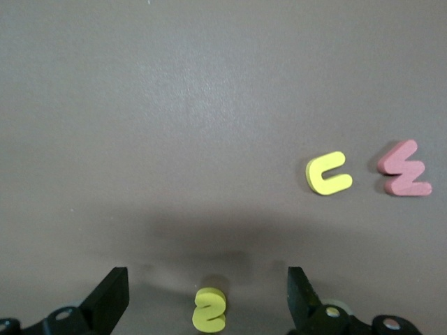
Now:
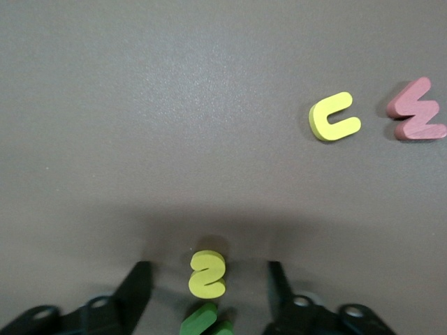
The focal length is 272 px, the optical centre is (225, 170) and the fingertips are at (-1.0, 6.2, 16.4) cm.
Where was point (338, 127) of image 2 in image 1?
[331, 183]
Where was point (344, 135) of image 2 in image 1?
[337, 190]
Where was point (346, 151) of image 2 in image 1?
[339, 203]
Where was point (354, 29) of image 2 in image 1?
[349, 93]
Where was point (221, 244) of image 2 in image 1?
[222, 282]
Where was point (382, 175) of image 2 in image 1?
[371, 225]
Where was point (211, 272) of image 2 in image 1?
[212, 309]
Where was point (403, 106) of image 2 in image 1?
[391, 165]
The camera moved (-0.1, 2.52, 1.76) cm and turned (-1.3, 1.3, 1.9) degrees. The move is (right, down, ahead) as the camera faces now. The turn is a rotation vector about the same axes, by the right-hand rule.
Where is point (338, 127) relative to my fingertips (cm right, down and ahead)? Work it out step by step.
Match in image 1: (331, 183)
Lens distortion: small
With the camera's turn undone = (331, 183) rotated by (1.3, -1.3, -1.9) degrees = (324, 173)
Disparity in y = 173 − 127 = 46 px
Pixels from centre = 173 − 170 = 3 px
Depth = (focal length × move down − pixels from centre × move ahead) ÷ disparity = (272 × 2.52 − 3 × 1.76) ÷ 46 = (685.44 − 5.28) ÷ 46 = 680.16 ÷ 46 = 14.8 cm
Right of the camera = (x − centre x) × depth ÷ focal length = (338 − 225) × 14.8 ÷ 272 = 6.1 cm
Down from the camera = (y − centre y) × depth ÷ focal length = (127 − 170) × 14.8 ÷ 272 = -2.3 cm
From the fingertips = (right, down, depth) − fingertips = (6.1, -2.3, 14.8) − (-1.0, 6.2, 16.4) = (7.1, -8.5, -1.6) cm
Between the fingers? no
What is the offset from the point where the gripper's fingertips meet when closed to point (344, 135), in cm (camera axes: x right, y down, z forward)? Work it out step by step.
Match in image 1: (337, 190)
Lens distortion: small
With the camera's turn undone = (337, 190) rotated by (1.3, -1.3, -1.9) degrees = (330, 180)
Disparity in y = 180 − 135 = 45 px
Pixels from centre = 180 − 170 = 10 px
Depth = (focal length × move down − pixels from centre × move ahead) ÷ disparity = (272 × 2.52 − 10 × 1.76) ÷ 45 = (685.44 − 17.6) ÷ 45 = 667.84 ÷ 45 = 14.8 cm
Right of the camera = (x − centre x) × depth ÷ focal length = (344 − 225) × 14.8 ÷ 272 = 6.5 cm
Down from the camera = (y − centre y) × depth ÷ focal length = (135 − 170) × 14.8 ÷ 272 = -1.9 cm
From the fingertips = (right, down, depth) − fingertips = (6.5, -1.9, 14.8) − (-1.0, 6.2, 16.4) = (7.5, -8.1, -1.6) cm
Between the fingers? no
